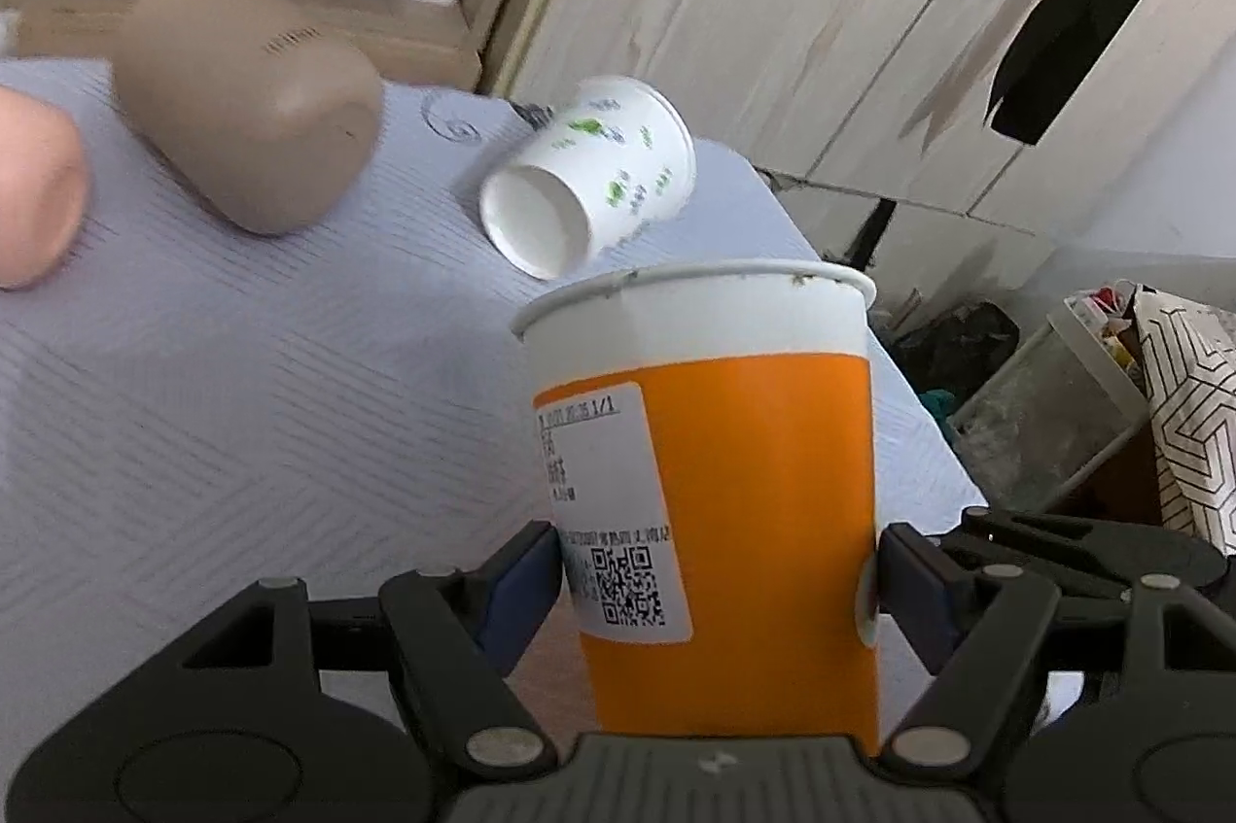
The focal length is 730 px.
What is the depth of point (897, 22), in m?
0.69
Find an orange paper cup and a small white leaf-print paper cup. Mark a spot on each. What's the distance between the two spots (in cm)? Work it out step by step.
Orange paper cup: at (701, 396), depth ~ 12.0 cm
Small white leaf-print paper cup: at (615, 164), depth ~ 27.6 cm
Difference across the image ~ 9.2 cm
Depth difference = 27.6 - 12.0 = 15.6 cm
Total distance = sqrt(difference across the image**2 + depth difference**2) = sqrt(9.2**2 + 15.6**2) = 18.1 cm
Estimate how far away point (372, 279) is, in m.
0.24
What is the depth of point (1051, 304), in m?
1.31
